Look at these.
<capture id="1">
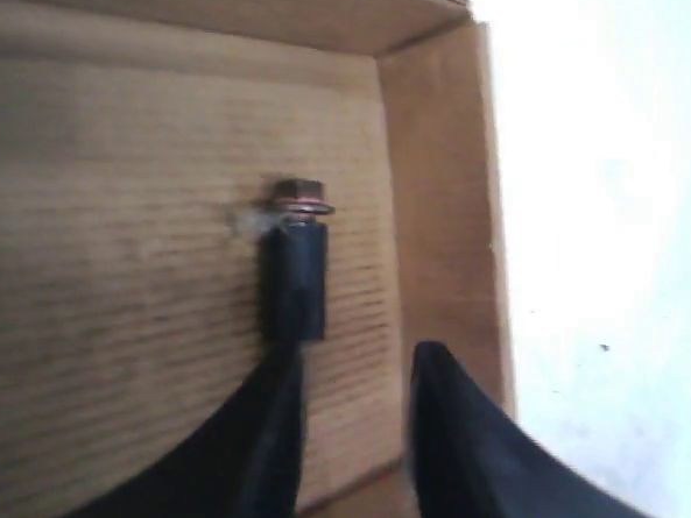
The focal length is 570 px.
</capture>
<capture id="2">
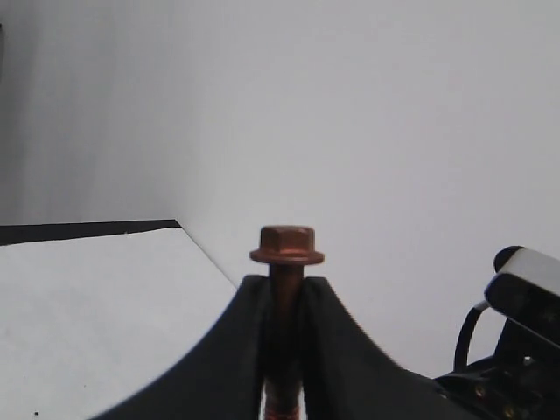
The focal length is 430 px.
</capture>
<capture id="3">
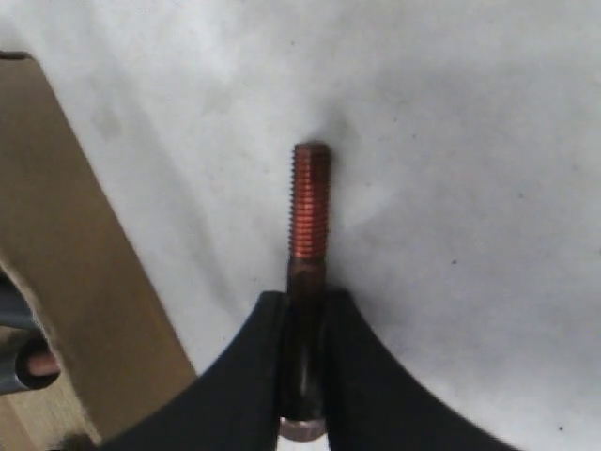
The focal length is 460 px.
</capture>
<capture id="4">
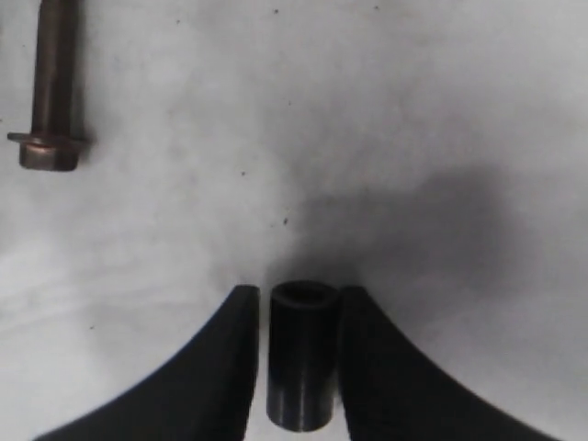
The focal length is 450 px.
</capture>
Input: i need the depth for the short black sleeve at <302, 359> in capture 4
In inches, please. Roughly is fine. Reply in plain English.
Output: The camera is 4 inches from the short black sleeve at <302, 359> in capture 4.
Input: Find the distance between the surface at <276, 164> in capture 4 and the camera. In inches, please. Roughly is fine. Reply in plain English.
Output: Close to 5 inches.
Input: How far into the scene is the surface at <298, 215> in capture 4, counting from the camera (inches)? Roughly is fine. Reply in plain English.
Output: About 5 inches.
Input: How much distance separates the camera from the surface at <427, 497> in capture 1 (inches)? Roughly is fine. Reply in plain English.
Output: The camera is 4 inches from the surface at <427, 497> in capture 1.
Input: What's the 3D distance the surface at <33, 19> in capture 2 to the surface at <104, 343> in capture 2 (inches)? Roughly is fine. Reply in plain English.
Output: Straight line: 36 inches.
